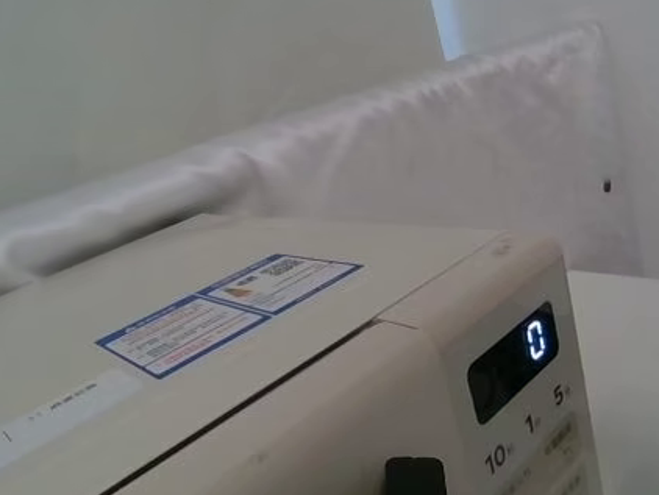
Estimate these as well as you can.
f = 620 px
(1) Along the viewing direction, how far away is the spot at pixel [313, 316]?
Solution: around 21.4 cm
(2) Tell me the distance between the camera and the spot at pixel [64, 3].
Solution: around 51.7 cm
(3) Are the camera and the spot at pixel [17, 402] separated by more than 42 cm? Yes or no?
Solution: no
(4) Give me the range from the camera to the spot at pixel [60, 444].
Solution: around 17.6 cm
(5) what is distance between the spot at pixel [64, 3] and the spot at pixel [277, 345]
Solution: around 43.8 cm
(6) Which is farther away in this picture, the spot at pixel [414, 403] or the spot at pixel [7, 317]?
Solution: the spot at pixel [7, 317]
